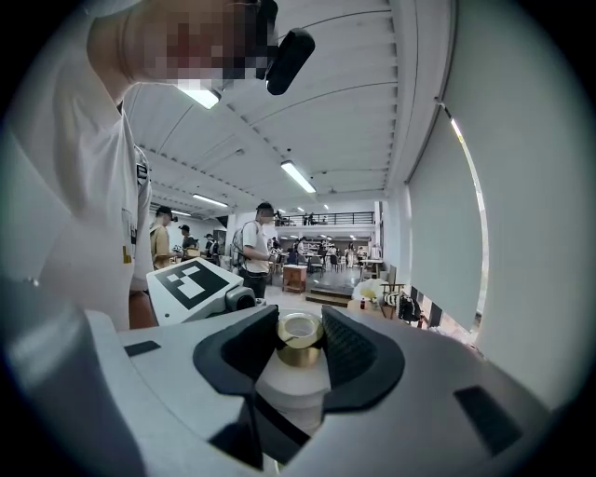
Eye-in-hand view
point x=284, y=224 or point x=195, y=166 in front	Point x=195, y=166.
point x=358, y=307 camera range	1.87 m.
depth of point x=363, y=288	2.94 m.
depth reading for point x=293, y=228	4.92 m.
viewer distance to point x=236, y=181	3.29 m.
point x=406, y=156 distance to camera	1.59 m.
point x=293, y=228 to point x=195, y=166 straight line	3.44 m.
